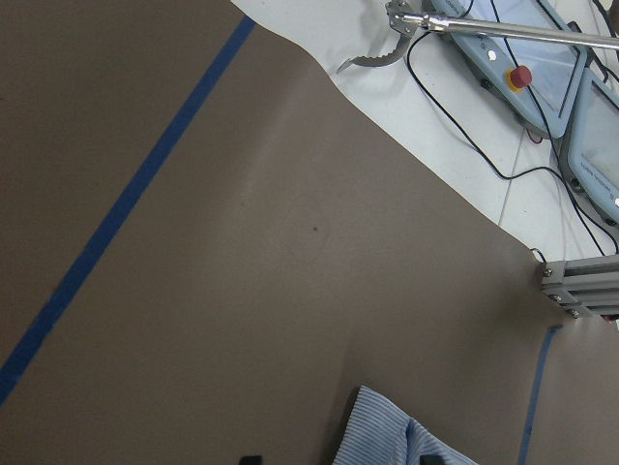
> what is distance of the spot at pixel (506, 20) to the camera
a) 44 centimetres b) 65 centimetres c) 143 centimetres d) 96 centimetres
b) 65 centimetres
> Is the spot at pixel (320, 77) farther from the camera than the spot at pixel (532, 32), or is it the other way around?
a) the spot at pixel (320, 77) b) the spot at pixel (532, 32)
b) the spot at pixel (532, 32)
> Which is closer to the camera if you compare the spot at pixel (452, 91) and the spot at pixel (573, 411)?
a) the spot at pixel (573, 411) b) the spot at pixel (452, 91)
a) the spot at pixel (573, 411)
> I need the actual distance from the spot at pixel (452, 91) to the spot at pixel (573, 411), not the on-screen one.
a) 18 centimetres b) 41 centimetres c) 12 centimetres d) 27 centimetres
b) 41 centimetres
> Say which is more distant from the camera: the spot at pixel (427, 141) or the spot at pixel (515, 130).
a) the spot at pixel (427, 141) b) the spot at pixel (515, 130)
b) the spot at pixel (515, 130)
